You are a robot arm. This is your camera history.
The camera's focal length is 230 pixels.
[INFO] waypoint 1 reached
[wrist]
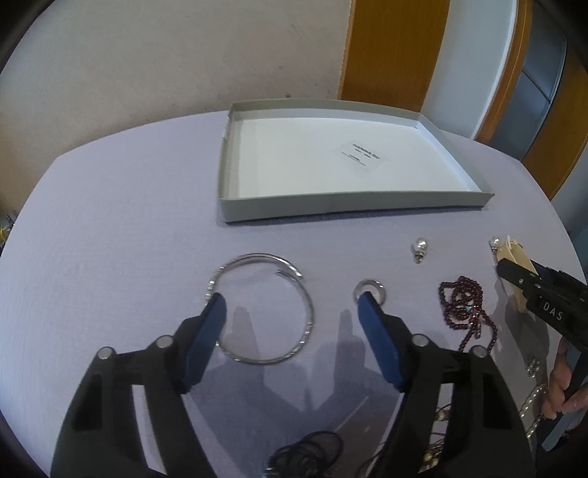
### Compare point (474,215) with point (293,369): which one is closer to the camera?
Point (293,369)

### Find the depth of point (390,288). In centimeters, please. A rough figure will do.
15 centimeters

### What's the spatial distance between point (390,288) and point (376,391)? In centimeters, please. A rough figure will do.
7 centimeters

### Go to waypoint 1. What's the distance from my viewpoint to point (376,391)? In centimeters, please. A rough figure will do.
11 centimeters

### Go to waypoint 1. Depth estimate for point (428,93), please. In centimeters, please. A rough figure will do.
30 centimeters

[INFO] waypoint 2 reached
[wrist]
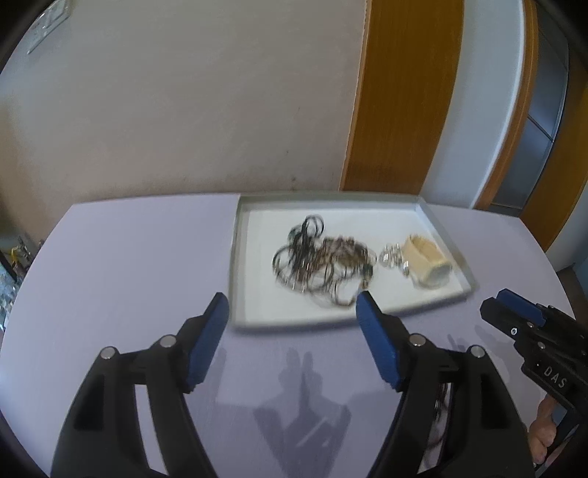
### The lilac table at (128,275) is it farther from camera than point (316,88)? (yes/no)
No

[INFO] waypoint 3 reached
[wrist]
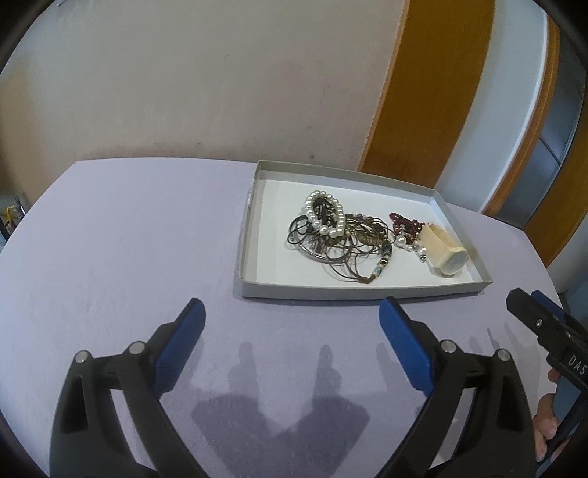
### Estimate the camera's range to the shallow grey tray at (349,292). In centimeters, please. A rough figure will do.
18 centimeters

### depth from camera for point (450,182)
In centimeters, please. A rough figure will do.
37 centimeters

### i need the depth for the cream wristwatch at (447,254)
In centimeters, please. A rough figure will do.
21 centimeters

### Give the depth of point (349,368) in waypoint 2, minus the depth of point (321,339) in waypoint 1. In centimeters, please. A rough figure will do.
5 centimeters

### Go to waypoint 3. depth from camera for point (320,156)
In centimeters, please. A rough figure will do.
36 centimeters

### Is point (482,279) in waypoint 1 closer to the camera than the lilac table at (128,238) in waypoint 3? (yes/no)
Yes

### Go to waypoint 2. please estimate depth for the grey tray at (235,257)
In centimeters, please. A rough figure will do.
24 centimeters

